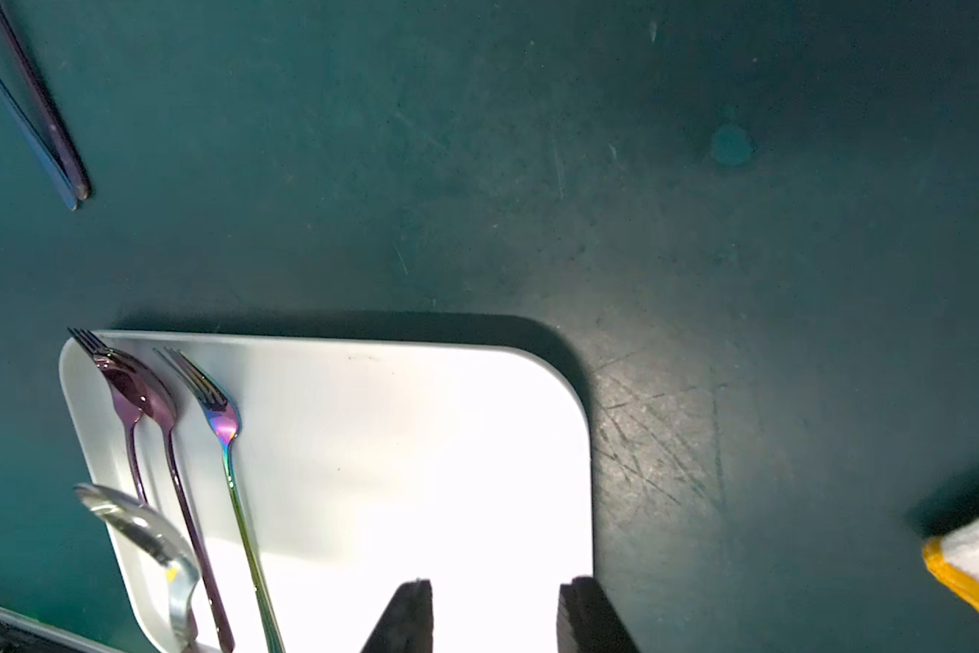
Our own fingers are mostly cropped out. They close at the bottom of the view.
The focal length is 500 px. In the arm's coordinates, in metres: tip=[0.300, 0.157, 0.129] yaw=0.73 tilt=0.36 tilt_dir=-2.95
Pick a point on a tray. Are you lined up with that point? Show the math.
Tray: pixel (409, 454)
Going straight down, the gripper lands at: (587, 395)
Error right in the picture: about -0.083 m
Error up in the picture: about -0.039 m
Picture right, in the arm's axes = (cos(yaw), sin(yaw)) = (cos(0.73), sin(0.73)) = (0.745, 0.667)
Picture up, in the arm's axes = (-sin(yaw), cos(yaw)) = (-0.667, 0.745)
Move = error right * picture right + error up * picture up = -0.083 * (0.745, 0.667) + (-0.039) * (-0.667, 0.745) = (-0.036, -0.084) m
New position = tip + move = (0.300, 0.157) + (-0.036, -0.084) = (0.264, 0.073) m
Length of the move = sqrt((-0.036)^2 + (-0.084)^2) = 0.091 m
Lined up (within 0.02 m)? 0.091 >= 0.02, so no
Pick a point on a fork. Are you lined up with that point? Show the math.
Fork: pixel (223, 420)
Going straight down, the gripper lands at: (587, 395)
Error right in the picture: about -0.191 m
Error up in the picture: about -0.036 m
Picture right, in the arm's axes = (cos(yaw), sin(yaw)) = (cos(0.73), sin(0.73)) = (0.745, 0.667)
Picture up, in the arm's axes = (-sin(yaw), cos(yaw)) = (-0.667, 0.745)
Move = error right * picture right + error up * picture up = -0.191 * (0.745, 0.667) + (-0.036) * (-0.667, 0.745) = (-0.118, -0.154) m
New position = tip + move = (0.300, 0.157) + (-0.118, -0.154) = (0.182, 0.003) m
Length of the move = sqrt((-0.118)^2 + (-0.154)^2) = 0.194 m
Lined up (within 0.02 m)? 0.194 >= 0.02, so no
